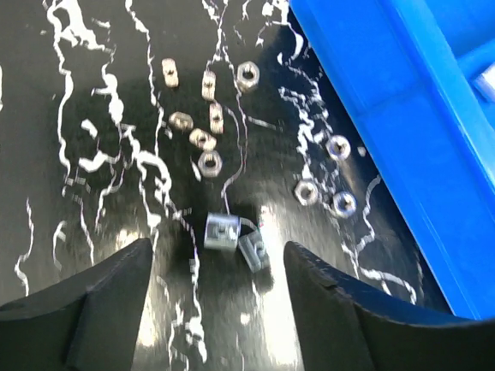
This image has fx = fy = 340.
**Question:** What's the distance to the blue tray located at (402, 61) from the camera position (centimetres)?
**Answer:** 14.1 cm

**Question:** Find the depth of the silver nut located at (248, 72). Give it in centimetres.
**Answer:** 20.1 cm

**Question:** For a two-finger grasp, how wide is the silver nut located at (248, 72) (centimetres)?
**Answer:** 1.3 cm

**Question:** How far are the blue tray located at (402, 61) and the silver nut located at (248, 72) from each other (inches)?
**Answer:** 3.4 in

